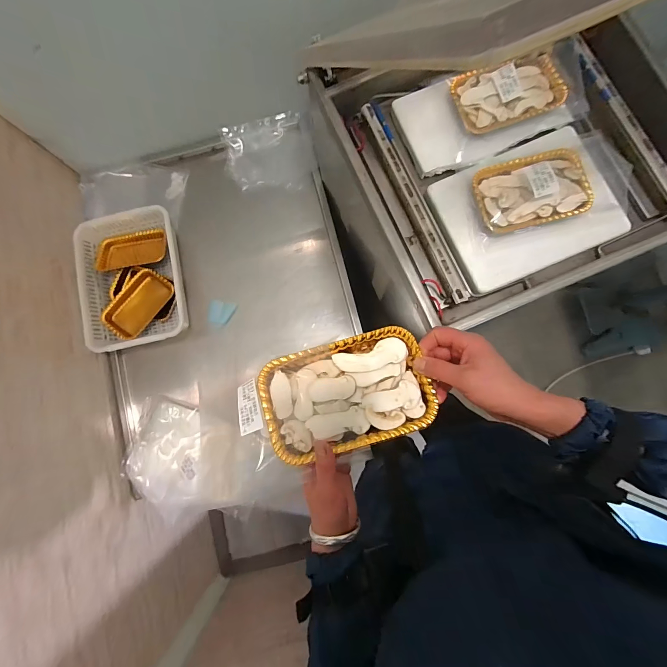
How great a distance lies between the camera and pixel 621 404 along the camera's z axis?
4.394ft

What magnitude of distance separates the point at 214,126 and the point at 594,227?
999 millimetres

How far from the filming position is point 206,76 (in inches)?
35.84

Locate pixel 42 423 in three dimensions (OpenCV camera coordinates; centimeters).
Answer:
(-59.4, 18.2, 66.2)

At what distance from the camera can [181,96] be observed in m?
0.918

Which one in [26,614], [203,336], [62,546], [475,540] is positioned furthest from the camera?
[203,336]

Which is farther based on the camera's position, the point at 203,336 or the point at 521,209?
the point at 203,336

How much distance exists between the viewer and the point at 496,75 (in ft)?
1.864

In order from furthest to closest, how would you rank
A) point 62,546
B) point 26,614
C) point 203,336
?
point 203,336 > point 62,546 > point 26,614

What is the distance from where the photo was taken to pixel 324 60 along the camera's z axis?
1.848 feet

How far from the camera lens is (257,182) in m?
0.930

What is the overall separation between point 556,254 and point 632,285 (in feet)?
3.133

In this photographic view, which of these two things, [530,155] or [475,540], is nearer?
[475,540]

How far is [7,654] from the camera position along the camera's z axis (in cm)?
49.9

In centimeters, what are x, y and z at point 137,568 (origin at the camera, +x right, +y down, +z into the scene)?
(-47.6, 57.0, 78.8)

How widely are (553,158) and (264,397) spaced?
2.047 feet

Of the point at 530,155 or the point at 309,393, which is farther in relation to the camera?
the point at 530,155

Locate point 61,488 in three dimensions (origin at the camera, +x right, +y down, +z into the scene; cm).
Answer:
(-55.1, 31.4, 65.8)

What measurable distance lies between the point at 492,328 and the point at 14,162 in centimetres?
148.6

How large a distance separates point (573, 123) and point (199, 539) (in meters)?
1.425

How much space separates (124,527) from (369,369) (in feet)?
2.623

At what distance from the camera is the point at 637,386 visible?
1297 mm

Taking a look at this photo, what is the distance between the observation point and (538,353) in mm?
1436
